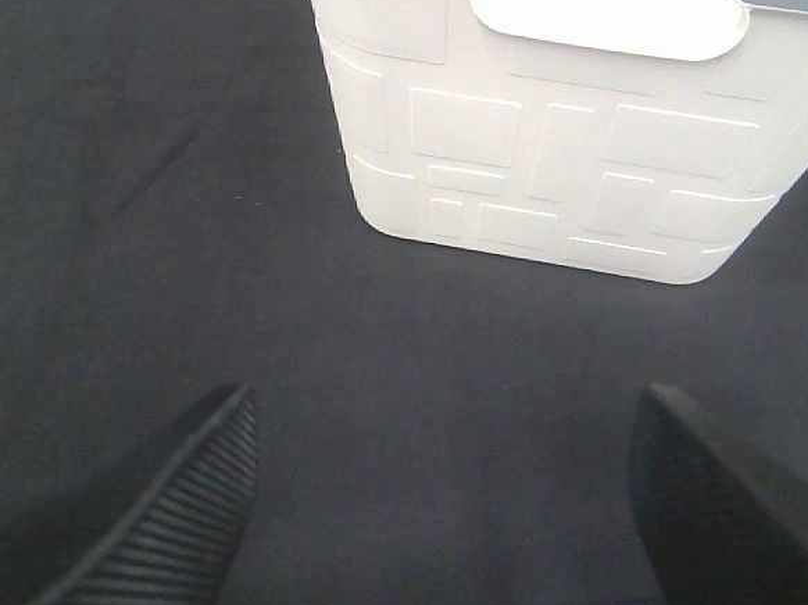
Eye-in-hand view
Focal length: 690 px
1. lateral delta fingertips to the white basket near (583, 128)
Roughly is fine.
Roughly 6 centimetres right for the white basket near (583, 128).
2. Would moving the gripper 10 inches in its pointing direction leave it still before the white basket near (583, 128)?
No
